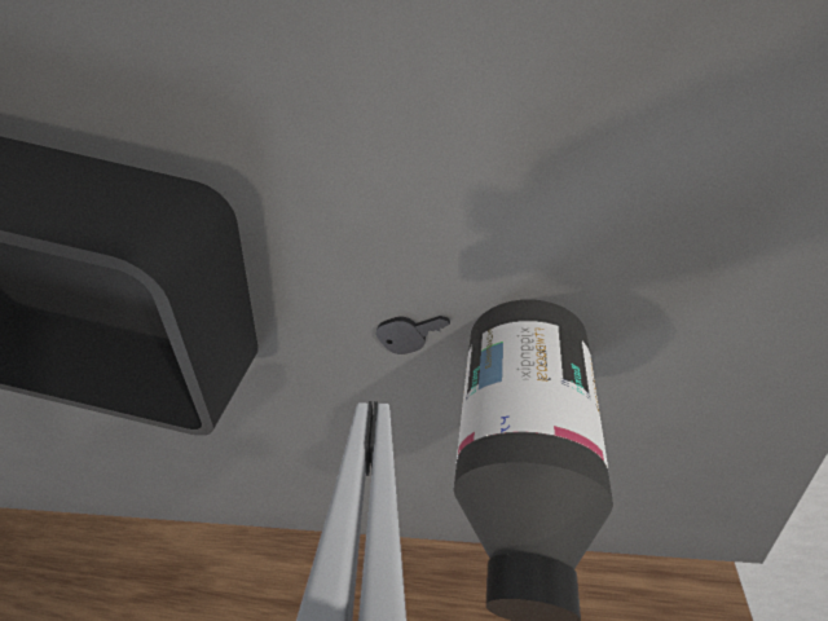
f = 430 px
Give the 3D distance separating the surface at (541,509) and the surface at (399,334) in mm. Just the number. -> 117
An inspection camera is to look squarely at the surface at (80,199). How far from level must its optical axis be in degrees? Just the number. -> 0
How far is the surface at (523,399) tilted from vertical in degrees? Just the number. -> 0
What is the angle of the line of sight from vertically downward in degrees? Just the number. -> 45
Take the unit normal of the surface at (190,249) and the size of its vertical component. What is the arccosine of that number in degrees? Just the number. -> 90
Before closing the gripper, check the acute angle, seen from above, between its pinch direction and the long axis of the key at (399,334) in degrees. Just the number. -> 34
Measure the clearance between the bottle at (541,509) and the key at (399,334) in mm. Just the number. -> 12
